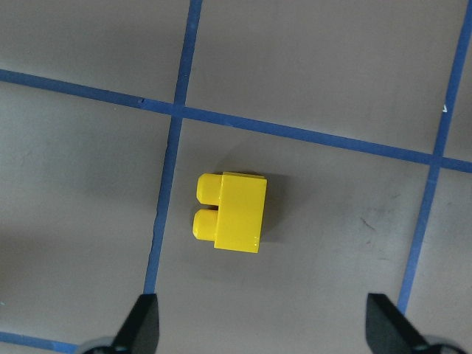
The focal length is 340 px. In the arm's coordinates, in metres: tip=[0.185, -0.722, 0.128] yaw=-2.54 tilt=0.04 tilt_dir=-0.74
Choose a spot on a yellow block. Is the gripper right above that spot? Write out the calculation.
Yellow block: pixel (233, 225)
Spot straight below the gripper: (255, 236)
Gap right in the picture ≈ -0.018 m
Gap up in the picture ≈ 0.010 m
Picture right, in the arm's axes = (cos(yaw), sin(yaw)) = (cos(-2.54), sin(-2.54)) = (-0.824, -0.566)
Picture up, in the arm's axes = (-sin(yaw), cos(yaw)) = (0.566, -0.824)
Move = gap right · picture right + gap up · picture up = -0.018 · (-0.824, -0.566) + 0.010 · (0.566, -0.824) = (0.020, 0.002) m
Target = tip + move = (0.185, -0.722) + (0.020, 0.002) = (0.205, -0.720) m
Length of the move = √(0.020² + 0.002²) = 0.02010 m
Lined up (within 0.02 m)? 0.02010 ≥ 0.02, so no
